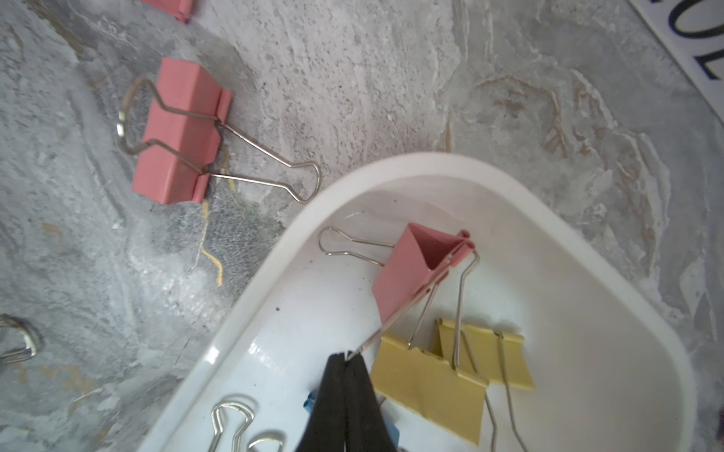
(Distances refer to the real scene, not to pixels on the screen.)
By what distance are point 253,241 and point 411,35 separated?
12.3cm

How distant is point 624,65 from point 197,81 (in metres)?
0.21

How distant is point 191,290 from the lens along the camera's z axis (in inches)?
5.04

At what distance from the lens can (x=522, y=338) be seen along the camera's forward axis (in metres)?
0.15

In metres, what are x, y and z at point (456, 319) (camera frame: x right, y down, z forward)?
(0.062, 0.051, 0.143)

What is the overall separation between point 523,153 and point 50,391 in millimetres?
271

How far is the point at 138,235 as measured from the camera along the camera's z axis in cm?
12.2

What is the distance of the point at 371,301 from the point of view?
0.14m

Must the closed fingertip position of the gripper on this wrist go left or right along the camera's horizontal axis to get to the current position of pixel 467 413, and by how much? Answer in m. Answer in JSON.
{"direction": "right", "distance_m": 0.054}

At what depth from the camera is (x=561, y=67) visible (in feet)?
0.44

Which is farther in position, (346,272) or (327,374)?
(346,272)

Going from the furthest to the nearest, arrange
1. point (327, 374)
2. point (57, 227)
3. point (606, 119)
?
point (606, 119) → point (57, 227) → point (327, 374)

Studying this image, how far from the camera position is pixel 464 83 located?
13.0cm

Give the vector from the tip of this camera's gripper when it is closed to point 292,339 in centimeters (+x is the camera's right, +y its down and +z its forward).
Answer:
(-3.0, 0.7, 3.9)

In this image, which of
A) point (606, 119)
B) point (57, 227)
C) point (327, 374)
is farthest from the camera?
point (606, 119)

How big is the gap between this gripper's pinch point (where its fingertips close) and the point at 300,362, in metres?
0.05

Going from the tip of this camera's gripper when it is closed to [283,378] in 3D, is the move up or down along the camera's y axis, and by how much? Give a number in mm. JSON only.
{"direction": "down", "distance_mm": 28}

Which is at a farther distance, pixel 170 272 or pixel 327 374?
pixel 170 272

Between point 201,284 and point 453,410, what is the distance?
0.437 ft

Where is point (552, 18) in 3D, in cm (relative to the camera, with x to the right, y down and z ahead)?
(10.7, -9.9, 13.1)

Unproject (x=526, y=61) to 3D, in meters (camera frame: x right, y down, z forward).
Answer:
(0.094, -0.079, 0.132)

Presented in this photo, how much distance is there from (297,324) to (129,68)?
0.14m

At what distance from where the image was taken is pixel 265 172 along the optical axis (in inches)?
4.91

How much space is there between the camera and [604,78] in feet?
0.45

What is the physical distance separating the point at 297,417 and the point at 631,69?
10.13 inches

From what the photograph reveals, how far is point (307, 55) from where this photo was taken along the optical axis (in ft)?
0.39
